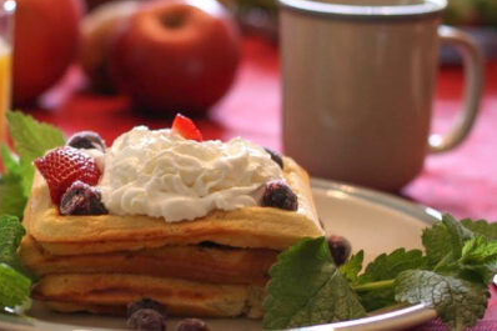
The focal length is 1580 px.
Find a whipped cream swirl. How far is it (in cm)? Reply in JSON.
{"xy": [181, 175], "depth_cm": 56.5}
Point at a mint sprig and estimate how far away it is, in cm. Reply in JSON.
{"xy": [23, 165], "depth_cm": 64.5}
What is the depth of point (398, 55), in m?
0.707
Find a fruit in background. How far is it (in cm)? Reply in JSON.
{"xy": [31, 19], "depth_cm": 88.8}
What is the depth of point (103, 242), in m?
0.555
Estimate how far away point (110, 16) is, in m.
0.934
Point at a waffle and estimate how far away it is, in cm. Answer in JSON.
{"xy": [161, 256], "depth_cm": 55.9}
